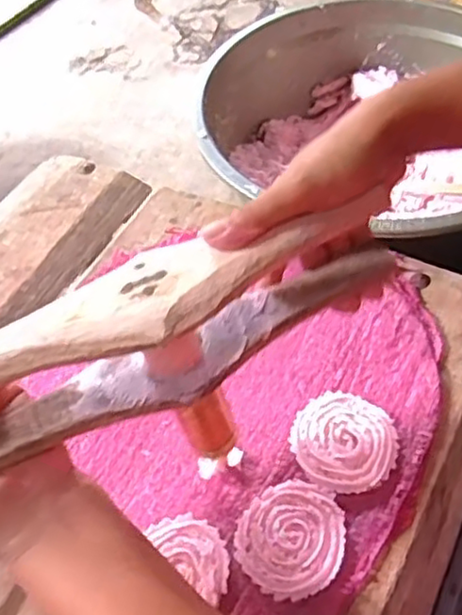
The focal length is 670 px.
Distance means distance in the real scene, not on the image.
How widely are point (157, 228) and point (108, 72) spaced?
83.2cm

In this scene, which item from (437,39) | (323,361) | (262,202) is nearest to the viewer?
(262,202)

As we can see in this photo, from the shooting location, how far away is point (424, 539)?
0.473 m

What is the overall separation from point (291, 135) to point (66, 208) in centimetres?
33.1

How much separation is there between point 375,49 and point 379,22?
0.039 m

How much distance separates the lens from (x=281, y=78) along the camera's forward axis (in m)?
0.885

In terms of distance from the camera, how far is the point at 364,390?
53.9 centimetres

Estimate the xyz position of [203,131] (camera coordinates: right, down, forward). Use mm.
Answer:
(-28, -187, 698)

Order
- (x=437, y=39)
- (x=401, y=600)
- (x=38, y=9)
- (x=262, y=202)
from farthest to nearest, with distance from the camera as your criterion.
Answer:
(x=38, y=9) > (x=437, y=39) > (x=401, y=600) > (x=262, y=202)

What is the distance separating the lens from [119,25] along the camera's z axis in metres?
1.452

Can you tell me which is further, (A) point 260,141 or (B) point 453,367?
(A) point 260,141

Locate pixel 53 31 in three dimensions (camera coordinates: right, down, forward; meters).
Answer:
(-0.386, -0.610, 1.476)

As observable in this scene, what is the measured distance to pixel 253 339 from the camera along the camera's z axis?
40.4cm

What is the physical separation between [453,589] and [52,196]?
0.519 m

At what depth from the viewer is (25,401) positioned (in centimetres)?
42.1

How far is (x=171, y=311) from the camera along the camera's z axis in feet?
1.171

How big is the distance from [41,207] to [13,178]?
0.590 m

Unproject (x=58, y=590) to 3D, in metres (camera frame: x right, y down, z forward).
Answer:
(-0.087, 0.145, 0.378)

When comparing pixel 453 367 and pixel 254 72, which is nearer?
pixel 453 367

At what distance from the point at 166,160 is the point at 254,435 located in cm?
76.4

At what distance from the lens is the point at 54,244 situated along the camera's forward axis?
668mm

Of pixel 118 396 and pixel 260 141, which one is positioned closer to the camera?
pixel 118 396

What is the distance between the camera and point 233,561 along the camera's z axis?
18.52 inches
